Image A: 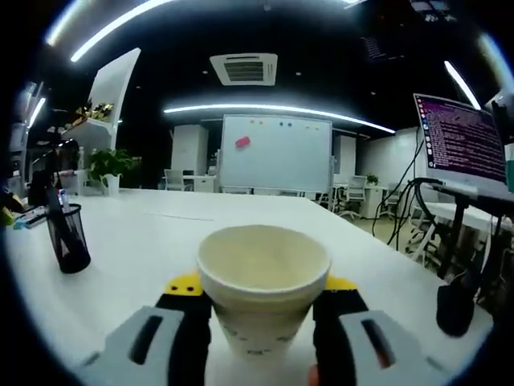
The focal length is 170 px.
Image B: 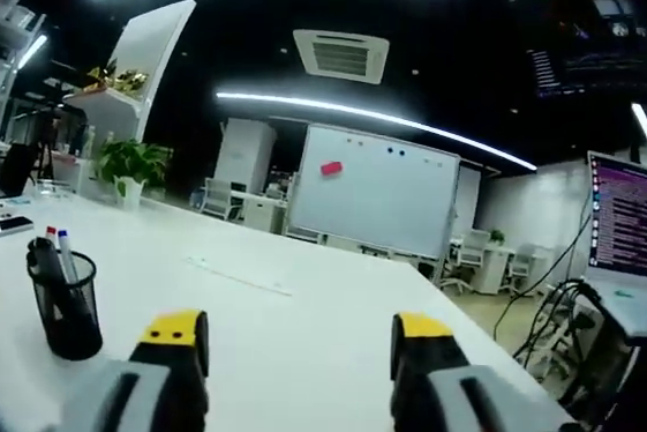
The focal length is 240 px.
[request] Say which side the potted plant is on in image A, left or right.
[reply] right
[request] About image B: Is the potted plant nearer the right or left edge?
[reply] left
